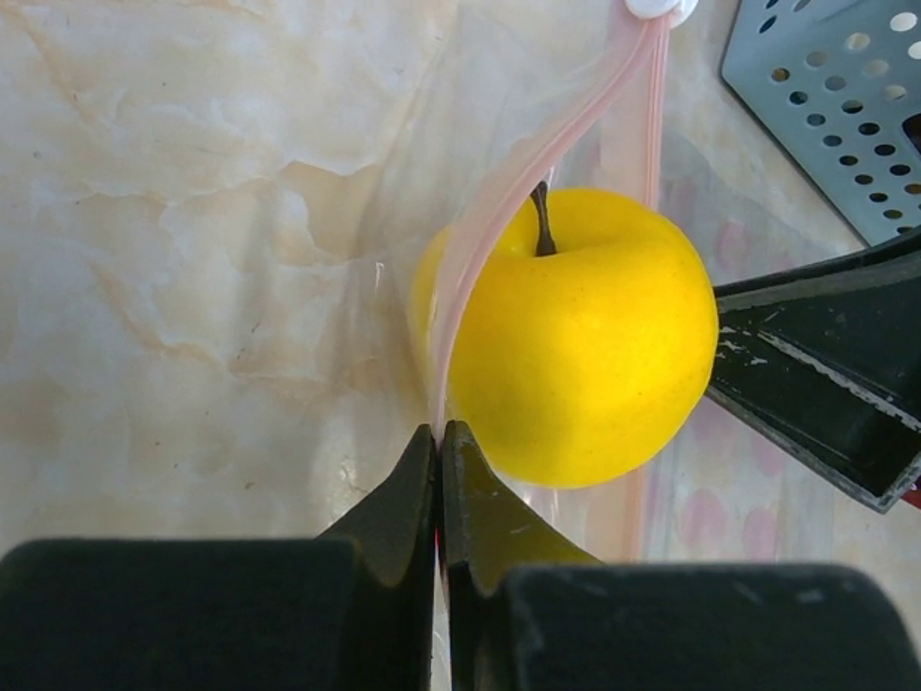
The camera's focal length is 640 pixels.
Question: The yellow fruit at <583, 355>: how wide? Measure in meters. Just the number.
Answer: 0.061

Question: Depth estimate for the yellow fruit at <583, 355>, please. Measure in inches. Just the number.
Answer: 5.5

